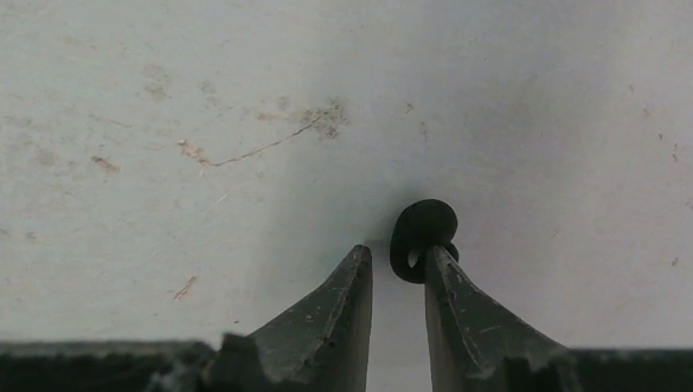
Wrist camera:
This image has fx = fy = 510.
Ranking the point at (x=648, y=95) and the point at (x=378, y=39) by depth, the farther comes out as the point at (x=648, y=95).
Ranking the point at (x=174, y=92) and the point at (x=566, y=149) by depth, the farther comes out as the point at (x=566, y=149).
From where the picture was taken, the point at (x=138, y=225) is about 12.5 cm away.
